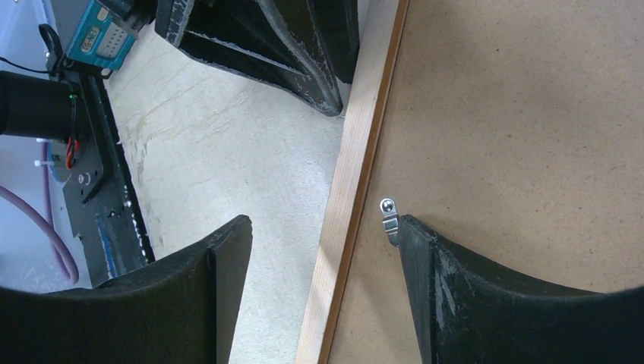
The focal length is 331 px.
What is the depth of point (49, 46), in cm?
36.9
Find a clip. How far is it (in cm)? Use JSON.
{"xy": [390, 220], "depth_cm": 15.9}
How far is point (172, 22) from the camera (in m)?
0.115
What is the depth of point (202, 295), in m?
0.090
